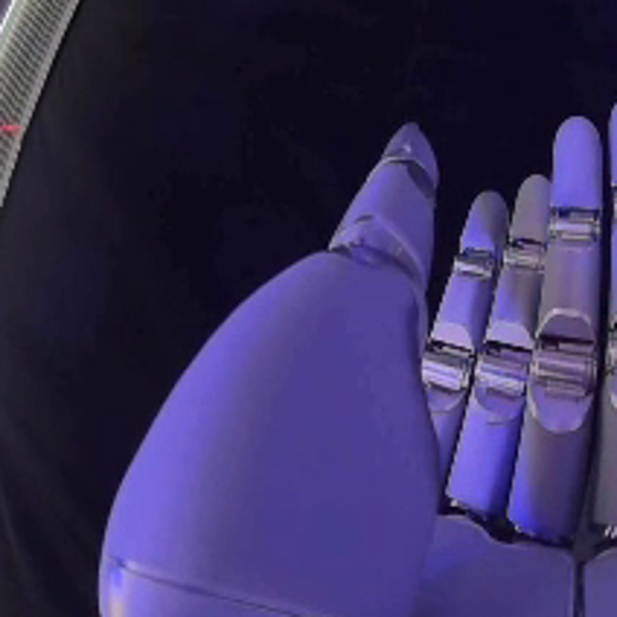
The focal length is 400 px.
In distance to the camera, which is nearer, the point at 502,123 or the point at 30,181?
the point at 502,123

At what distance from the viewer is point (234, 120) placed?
28.79 inches

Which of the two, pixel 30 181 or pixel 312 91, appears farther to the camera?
pixel 30 181

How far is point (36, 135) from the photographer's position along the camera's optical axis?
106.1 cm

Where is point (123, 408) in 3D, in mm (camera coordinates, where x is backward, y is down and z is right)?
(-765, 166, -382)

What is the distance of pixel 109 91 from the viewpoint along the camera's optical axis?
0.921 m

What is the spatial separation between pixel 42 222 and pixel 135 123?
391 mm

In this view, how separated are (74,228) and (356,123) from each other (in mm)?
730

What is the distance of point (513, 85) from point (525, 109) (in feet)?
0.128

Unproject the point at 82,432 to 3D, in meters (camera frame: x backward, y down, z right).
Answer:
(-0.811, 0.226, -0.514)

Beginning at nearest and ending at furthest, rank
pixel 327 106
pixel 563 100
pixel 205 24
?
1. pixel 563 100
2. pixel 327 106
3. pixel 205 24

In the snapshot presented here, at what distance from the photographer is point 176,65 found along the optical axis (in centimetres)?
82.4

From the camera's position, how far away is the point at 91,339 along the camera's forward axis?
82.6cm

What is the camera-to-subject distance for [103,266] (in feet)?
2.733

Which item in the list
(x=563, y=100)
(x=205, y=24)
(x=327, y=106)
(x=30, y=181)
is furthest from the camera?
(x=30, y=181)

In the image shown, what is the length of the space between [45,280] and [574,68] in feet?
4.040

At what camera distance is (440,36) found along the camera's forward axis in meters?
0.582

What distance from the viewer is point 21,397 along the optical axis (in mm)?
927

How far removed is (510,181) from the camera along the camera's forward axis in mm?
515

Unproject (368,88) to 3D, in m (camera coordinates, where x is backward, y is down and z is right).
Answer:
(-0.625, -0.301, 0.097)

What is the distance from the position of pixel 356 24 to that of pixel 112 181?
2.022ft

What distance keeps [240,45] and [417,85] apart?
1.296ft

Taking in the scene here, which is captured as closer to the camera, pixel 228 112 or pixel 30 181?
pixel 228 112
